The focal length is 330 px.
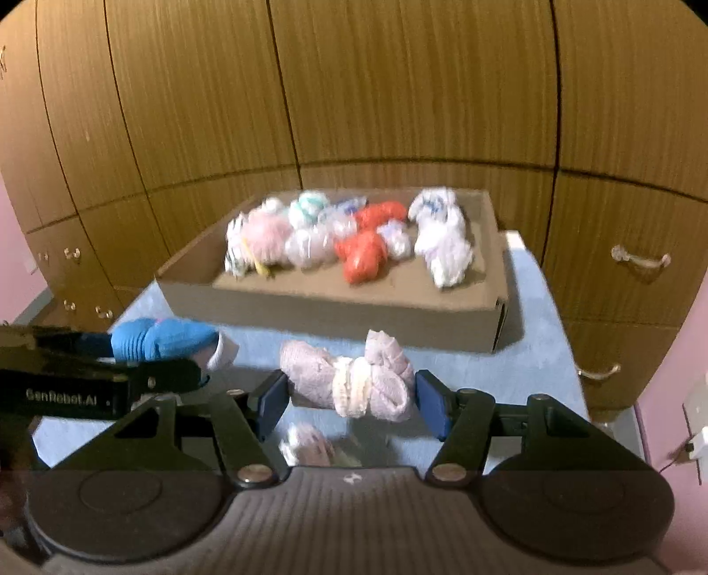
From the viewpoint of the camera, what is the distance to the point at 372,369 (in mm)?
131

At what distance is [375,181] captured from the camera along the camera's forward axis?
1.218 feet

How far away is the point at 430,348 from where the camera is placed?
0.724ft

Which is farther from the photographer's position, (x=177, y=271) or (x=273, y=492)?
(x=177, y=271)

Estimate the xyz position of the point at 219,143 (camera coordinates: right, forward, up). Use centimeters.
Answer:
(-18.9, 38.1, 22.6)

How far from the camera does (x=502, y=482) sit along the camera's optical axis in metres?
0.052

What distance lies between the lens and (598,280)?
36.1 centimetres

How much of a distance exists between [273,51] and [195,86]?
0.419 feet

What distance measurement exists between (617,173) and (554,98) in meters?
0.115

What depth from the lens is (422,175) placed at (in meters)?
0.352

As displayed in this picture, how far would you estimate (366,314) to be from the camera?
0.214 metres

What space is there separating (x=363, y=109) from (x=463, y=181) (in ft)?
0.458

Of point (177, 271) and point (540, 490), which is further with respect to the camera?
point (177, 271)

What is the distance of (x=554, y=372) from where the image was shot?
0.611ft

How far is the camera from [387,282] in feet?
0.934

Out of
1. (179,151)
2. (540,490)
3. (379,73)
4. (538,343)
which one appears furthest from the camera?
(179,151)

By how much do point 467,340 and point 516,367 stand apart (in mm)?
39

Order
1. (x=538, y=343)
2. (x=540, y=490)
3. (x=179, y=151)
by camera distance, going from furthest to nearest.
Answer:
(x=179, y=151) > (x=538, y=343) > (x=540, y=490)

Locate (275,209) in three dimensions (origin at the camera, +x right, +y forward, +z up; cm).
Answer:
(-10.3, 38.7, 12.3)

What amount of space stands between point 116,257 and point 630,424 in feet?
3.975

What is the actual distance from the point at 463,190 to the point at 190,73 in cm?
38.9

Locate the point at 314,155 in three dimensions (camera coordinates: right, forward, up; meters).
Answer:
(-0.053, 0.368, 0.185)

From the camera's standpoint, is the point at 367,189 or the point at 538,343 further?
the point at 367,189
